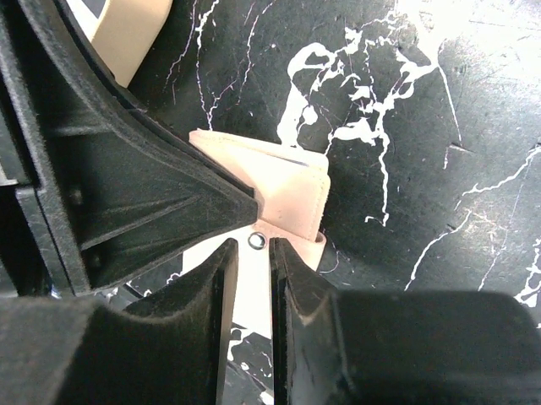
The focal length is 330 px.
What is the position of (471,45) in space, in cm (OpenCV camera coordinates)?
(7.6, -6.1, 12.4)

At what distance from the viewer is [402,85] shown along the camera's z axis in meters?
0.138

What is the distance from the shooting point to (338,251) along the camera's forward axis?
17.7 centimetres

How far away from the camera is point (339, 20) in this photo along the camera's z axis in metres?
0.139

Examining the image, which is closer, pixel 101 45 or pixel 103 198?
pixel 103 198

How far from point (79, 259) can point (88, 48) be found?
0.069m

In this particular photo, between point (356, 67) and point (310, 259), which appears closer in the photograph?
point (356, 67)

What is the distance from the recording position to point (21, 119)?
81 millimetres

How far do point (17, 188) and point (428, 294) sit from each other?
0.339 feet

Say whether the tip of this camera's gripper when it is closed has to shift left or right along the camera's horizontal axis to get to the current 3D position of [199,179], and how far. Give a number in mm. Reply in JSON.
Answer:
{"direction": "left", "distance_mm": 20}

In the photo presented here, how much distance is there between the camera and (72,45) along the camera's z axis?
0.084m

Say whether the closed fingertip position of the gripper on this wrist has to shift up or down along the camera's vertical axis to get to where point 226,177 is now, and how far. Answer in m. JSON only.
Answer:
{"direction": "up", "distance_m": 0.030}

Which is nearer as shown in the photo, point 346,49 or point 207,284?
point 207,284

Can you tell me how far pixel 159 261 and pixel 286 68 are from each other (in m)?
0.103

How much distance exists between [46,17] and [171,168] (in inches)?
2.25

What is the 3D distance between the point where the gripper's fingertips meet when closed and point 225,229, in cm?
1.5

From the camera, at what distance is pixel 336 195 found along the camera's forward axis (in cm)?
16.6

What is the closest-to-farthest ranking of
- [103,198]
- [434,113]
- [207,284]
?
[207,284] < [103,198] < [434,113]

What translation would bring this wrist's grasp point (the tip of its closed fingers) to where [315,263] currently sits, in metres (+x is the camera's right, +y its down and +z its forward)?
(0.031, 0.012, 0.018)

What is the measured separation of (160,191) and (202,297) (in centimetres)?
6.0

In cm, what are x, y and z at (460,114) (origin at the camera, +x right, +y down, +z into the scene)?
(7.6, -3.7, 13.3)

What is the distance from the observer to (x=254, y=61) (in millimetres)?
159

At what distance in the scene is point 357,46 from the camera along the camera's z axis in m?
0.139

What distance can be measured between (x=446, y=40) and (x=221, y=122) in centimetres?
10.9

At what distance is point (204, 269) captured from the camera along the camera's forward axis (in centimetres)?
10.0

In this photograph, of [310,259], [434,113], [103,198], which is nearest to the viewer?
[103,198]

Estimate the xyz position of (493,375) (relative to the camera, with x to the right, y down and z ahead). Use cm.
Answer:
(2.0, 1.5, 2.9)
